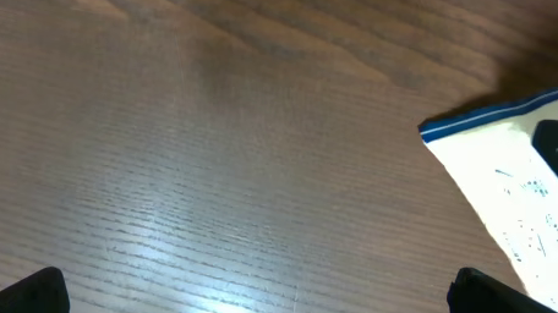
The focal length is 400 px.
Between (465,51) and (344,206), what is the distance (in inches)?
4.76

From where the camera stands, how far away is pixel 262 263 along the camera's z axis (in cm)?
25.6

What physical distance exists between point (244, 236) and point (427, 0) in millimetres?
183

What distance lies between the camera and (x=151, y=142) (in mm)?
238

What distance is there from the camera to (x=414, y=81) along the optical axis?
24.9cm

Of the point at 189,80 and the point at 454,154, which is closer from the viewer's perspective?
the point at 189,80

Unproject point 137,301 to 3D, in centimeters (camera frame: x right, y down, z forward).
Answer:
(-9.1, 9.3, 25.1)

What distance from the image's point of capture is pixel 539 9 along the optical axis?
0.25m

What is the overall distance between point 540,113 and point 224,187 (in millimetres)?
185

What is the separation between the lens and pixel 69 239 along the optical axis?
0.24 metres

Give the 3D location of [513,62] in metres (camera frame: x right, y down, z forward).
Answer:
(0.145, -0.058, 0.254)

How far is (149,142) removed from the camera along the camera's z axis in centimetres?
23.8

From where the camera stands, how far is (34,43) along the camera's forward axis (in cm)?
22.3

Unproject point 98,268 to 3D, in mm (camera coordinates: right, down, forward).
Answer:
(-115, 71, 246)

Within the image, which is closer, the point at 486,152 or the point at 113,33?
the point at 113,33

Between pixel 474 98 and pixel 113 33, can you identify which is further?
pixel 474 98

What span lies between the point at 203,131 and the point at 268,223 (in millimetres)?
71

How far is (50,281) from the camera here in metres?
0.09

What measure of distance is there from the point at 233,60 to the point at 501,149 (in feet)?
0.56

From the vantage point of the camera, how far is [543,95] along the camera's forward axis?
0.822 feet

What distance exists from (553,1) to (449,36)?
6.8cm
